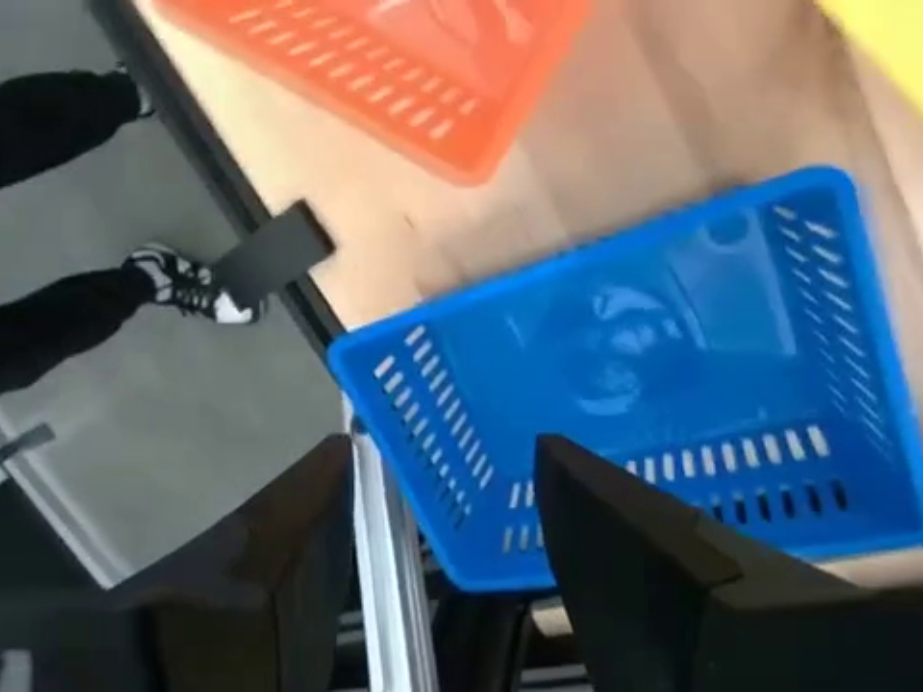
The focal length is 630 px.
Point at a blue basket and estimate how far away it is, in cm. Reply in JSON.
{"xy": [650, 385], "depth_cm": 23.8}
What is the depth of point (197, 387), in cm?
143.9
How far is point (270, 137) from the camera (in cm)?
24.6
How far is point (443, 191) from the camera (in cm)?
23.0
